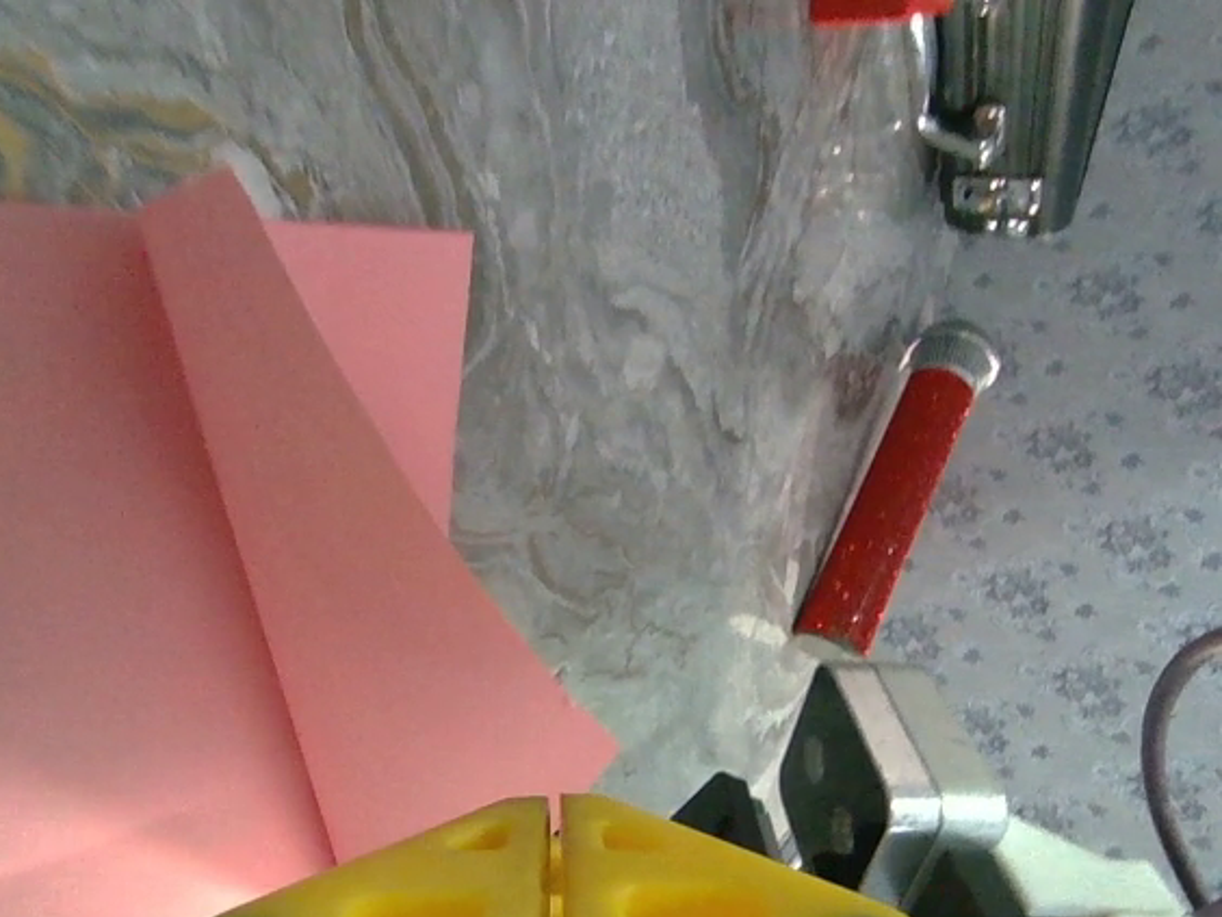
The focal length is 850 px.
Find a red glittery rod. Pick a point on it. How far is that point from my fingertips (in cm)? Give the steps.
Where the fingertips would meet: at (551, 841), depth: about 9.3 cm
Red glittery rod: at (950, 363), depth: about 50.1 cm
Forward = object depth - fingertip depth = 50.1 - 9.3 = 40.8 cm
Right of the fingertips: about 24.2 cm
Down from the fingertips: about -12.9 cm
Distance = sqrt(forward^2 + right^2 + down^2) = sqrt(40.8^2 + 24.2^2 + (-12.9)^2) = 49.2 cm
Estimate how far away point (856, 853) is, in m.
0.16
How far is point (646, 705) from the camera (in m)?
0.30
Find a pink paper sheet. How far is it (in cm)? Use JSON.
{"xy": [79, 759], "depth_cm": 11.5}
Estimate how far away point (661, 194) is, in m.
0.21
